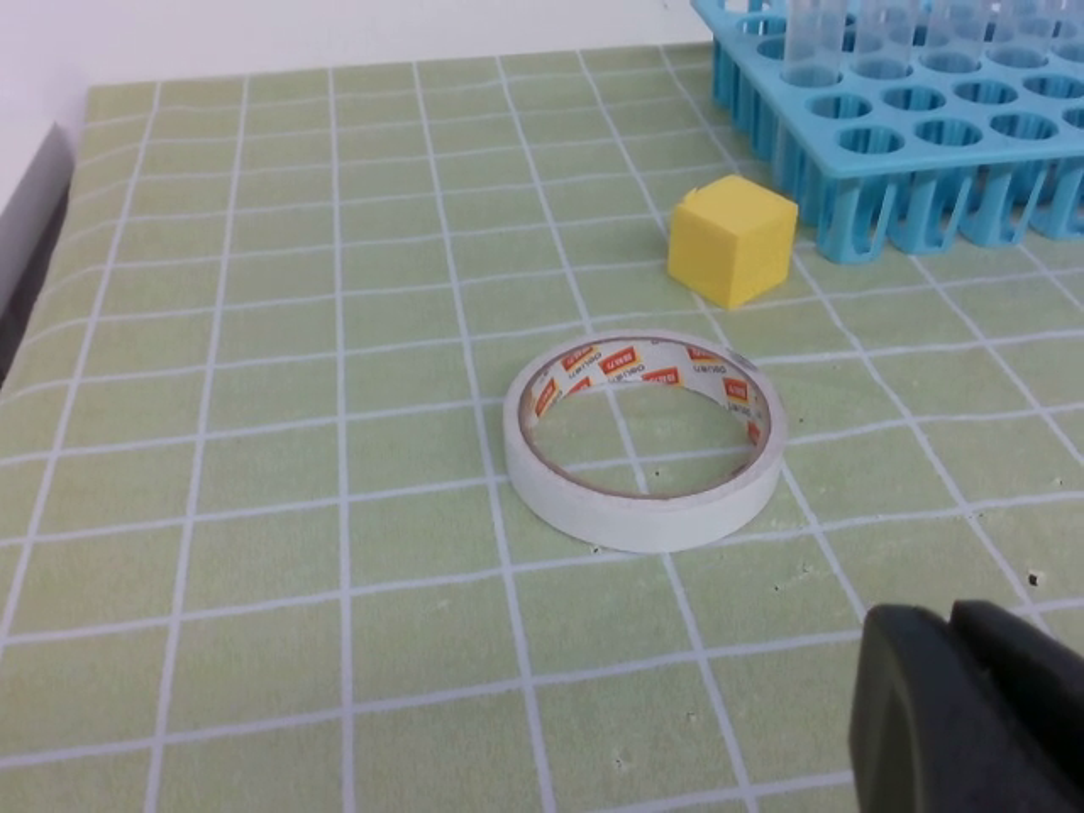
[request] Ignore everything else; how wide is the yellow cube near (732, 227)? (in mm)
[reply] Close to 52 mm.
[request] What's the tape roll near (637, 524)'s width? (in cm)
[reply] Probably around 9.0 cm.
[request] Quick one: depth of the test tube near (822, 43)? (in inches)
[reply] 17.8 in or so.
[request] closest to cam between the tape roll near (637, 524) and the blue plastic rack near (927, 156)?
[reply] That would be the tape roll.
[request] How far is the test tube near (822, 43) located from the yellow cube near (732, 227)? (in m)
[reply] That's roughly 0.118 m.
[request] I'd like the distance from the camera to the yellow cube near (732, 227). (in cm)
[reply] The yellow cube near (732, 227) sits about 39.6 cm away.
